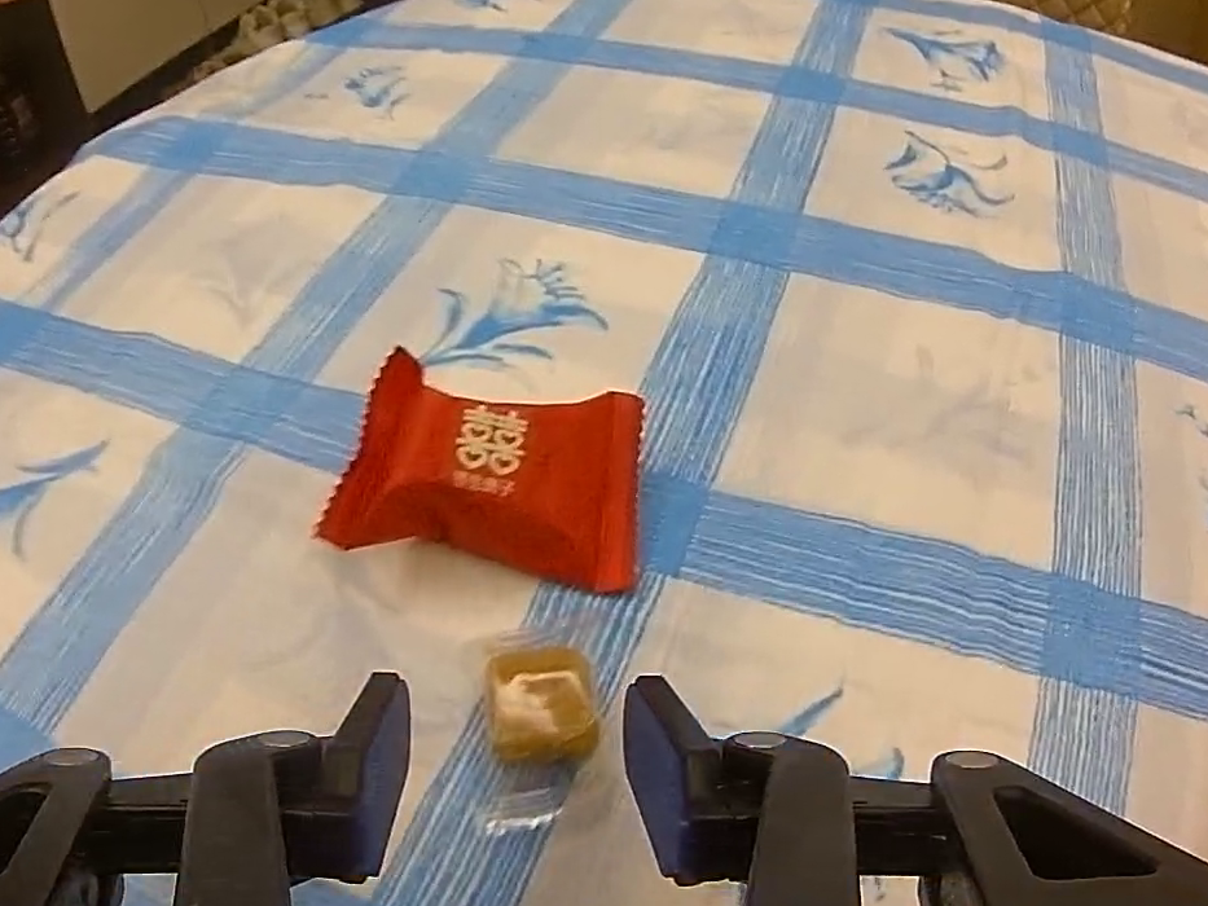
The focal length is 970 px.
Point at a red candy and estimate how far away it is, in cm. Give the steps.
Location: (518, 484)
Edges: (359, 446), (634, 493)
Size in the image = sqrt((634 - 359)^2 + (493 - 446)^2) = 279 px
Actual size ≈ 6.2 cm
Distance = focal length * actual size / size in the image = 970 * 6.2 / 279 = 21.6 cm
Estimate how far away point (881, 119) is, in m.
0.342
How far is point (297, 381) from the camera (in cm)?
26.9
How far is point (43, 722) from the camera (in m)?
0.202
